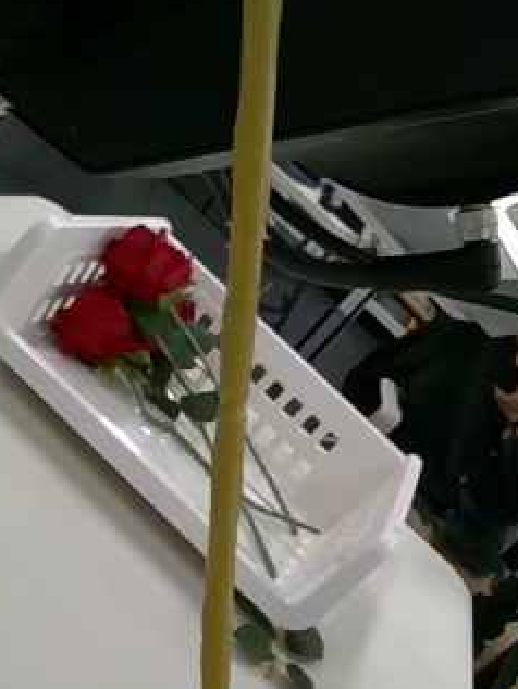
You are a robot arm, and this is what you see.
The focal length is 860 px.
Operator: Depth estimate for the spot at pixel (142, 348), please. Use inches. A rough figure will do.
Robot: approx. 29in
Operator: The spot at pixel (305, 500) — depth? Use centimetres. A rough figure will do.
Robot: approx. 83cm
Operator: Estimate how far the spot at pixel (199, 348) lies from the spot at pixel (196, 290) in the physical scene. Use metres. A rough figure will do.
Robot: approx. 0.08m
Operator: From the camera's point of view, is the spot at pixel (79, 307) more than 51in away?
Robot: no
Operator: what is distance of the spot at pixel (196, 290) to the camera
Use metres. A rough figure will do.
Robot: approx. 0.86m
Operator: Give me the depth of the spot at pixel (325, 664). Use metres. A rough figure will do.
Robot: approx. 0.66m
